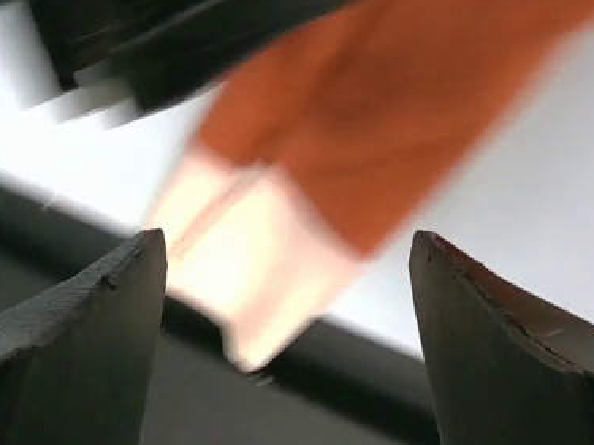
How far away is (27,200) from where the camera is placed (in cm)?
31.2

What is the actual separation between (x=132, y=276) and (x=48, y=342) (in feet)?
0.128

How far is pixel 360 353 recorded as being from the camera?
27.8 cm

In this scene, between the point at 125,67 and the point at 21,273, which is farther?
the point at 21,273

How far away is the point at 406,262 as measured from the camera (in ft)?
0.838

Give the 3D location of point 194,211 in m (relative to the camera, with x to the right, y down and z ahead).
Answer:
(-0.046, -0.006, 0.279)

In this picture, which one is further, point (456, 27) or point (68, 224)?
point (68, 224)

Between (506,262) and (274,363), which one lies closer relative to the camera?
(506,262)

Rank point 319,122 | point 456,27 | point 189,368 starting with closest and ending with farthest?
point 456,27 → point 319,122 → point 189,368

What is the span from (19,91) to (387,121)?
7.04 inches

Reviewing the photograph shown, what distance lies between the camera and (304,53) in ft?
0.756

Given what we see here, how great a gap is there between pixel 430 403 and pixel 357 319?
5.0 centimetres

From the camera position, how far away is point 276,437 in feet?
0.978

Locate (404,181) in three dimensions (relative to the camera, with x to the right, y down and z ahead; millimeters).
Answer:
(39, -16, 228)

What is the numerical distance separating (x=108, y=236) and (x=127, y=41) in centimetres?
16.0

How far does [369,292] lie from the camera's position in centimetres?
26.5

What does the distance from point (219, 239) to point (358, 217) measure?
72 mm

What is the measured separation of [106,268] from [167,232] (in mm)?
168

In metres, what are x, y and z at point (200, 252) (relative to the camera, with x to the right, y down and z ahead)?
(-0.044, 0.013, 0.283)

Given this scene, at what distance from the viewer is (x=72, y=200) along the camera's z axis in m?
0.299

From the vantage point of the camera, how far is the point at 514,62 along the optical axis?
0.664 ft

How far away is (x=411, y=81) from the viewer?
0.215 m

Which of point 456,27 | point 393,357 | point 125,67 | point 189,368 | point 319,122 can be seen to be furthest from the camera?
point 189,368
